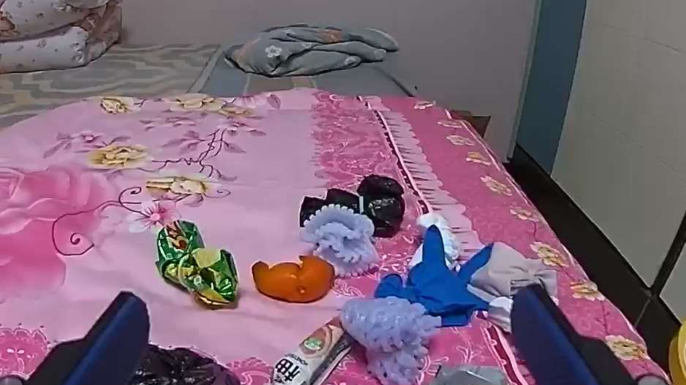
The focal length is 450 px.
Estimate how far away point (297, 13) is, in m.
1.796
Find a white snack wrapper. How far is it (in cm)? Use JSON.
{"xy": [303, 365], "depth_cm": 27.6}
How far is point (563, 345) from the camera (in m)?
0.080
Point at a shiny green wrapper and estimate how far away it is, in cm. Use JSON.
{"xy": [198, 264], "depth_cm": 36.5}
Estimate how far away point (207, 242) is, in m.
0.459
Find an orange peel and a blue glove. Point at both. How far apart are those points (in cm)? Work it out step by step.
Orange peel: pixel (293, 279), depth: about 38.0 cm
Blue glove: pixel (427, 288), depth: about 37.2 cm
Difference across the image: about 11.6 cm
Depth difference = 38.0 - 37.2 = 0.8 cm
Total distance = sqrt(difference across the image^2 + depth difference^2) = sqrt(11.6^2 + 0.8^2) = 11.6 cm
